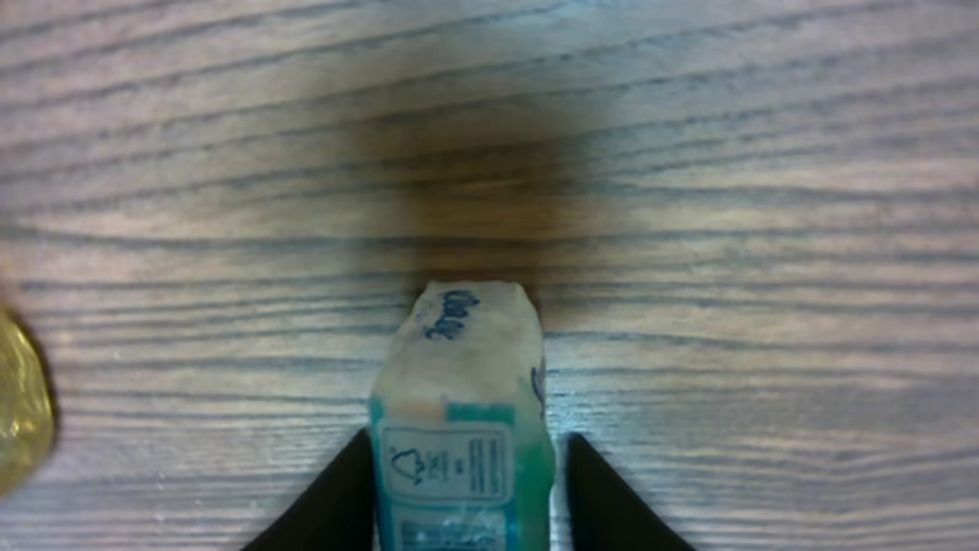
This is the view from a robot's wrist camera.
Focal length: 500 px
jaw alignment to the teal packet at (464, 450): left by 0.1 inches, then up by 0.7 inches
